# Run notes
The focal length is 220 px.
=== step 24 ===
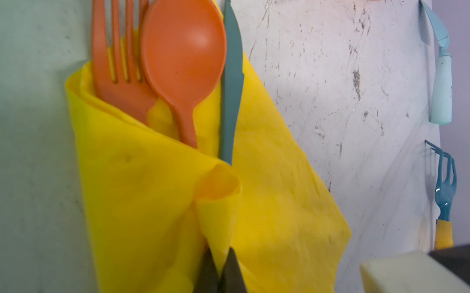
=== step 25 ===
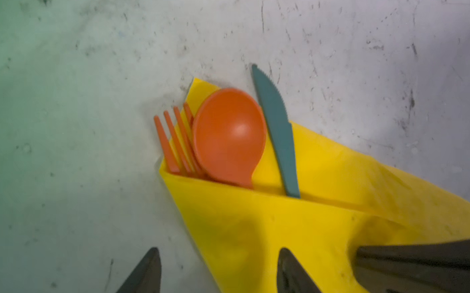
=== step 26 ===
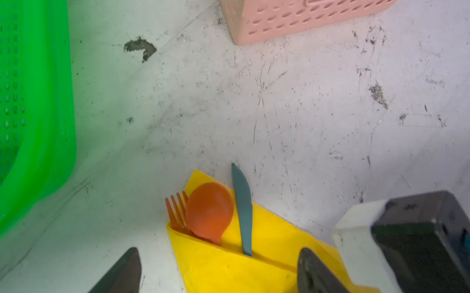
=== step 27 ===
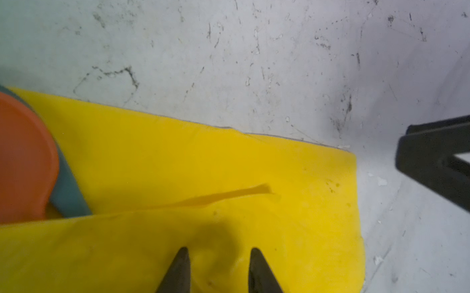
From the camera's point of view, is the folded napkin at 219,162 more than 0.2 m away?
nope

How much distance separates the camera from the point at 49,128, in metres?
0.081 m

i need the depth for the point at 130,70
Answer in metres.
0.099 m

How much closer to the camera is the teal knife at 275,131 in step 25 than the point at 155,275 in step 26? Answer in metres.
0.058 m

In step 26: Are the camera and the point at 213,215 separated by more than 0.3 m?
nope

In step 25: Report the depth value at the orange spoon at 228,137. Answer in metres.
0.113 m

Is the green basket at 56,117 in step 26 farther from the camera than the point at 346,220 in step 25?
nope

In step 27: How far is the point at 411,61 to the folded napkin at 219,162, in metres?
0.195 m

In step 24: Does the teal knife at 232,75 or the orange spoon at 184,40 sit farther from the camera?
the teal knife

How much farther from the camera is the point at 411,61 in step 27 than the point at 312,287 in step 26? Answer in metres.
0.113 m

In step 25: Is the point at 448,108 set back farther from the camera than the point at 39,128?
yep

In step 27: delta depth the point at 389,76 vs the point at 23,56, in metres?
0.099 m

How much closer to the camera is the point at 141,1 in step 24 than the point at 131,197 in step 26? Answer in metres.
0.106 m

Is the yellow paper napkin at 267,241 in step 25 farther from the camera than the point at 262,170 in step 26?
nope

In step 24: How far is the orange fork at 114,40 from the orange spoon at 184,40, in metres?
0.028 m

